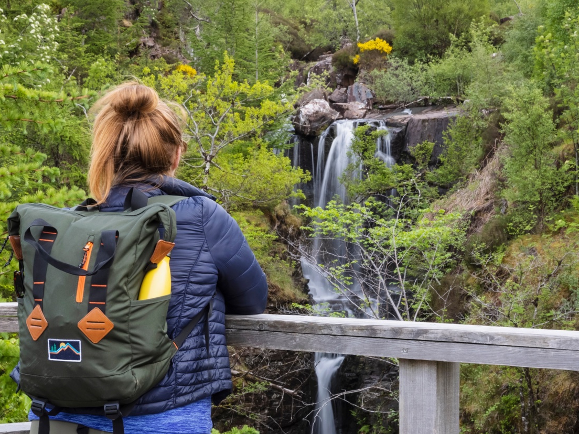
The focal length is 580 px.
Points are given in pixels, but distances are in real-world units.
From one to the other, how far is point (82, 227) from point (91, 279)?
0.14m

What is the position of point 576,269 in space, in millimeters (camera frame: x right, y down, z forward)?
(4660, 855, 9454)

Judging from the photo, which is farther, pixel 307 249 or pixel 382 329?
pixel 307 249

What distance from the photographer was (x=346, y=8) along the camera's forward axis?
34444 mm

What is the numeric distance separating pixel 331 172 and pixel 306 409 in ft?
26.6

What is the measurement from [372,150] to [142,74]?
26.5 feet

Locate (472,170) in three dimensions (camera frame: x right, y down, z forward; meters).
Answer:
(4.62, -1.17, 14.69)

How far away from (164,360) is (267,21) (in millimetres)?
25909

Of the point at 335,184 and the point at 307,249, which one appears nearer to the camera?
the point at 307,249

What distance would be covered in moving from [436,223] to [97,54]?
1638 centimetres

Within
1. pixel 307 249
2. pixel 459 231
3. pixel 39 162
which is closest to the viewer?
pixel 39 162

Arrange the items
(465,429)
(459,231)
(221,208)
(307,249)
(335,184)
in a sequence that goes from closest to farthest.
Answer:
(221,208)
(465,429)
(459,231)
(307,249)
(335,184)

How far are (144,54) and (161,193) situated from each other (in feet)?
78.2

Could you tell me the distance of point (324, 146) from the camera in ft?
61.1

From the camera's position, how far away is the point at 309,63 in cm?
2955

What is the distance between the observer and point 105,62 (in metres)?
18.0

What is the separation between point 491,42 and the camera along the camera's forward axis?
22.5 metres

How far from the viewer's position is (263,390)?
10.8 metres

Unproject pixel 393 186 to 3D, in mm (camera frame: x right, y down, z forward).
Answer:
(2821, -836, 15857)

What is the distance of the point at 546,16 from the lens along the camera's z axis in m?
16.8

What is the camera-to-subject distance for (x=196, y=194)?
66.7 inches

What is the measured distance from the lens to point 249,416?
8.21m

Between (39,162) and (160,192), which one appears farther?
(39,162)
